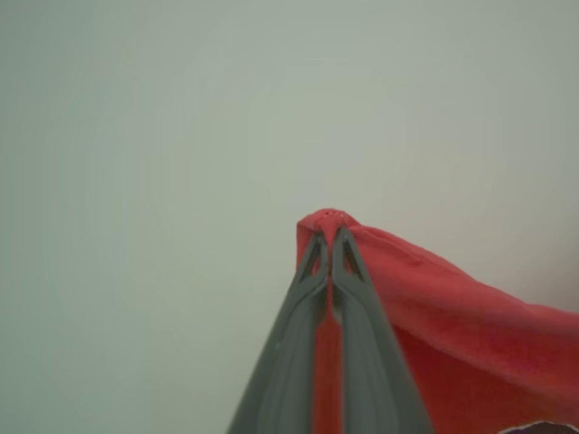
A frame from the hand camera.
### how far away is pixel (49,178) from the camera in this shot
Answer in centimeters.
Approximately 38.2 cm.

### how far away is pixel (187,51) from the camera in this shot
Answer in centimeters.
Approximately 41.1 cm.

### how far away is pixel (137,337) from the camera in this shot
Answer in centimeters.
Approximately 23.4 cm.

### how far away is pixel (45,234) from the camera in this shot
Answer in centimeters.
Approximately 35.4 cm.

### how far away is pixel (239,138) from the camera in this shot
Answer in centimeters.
Approximately 40.9 cm.

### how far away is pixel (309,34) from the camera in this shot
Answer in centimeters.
Approximately 42.9 cm.

